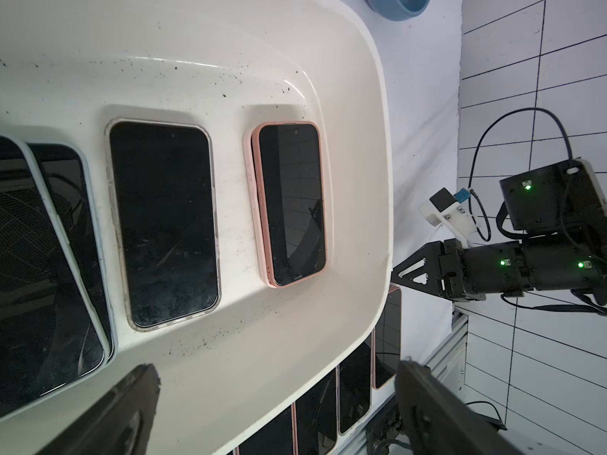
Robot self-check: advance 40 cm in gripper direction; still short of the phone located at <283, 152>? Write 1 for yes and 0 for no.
0
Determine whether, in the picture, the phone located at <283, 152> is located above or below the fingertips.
Above
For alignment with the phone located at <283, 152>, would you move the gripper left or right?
Right
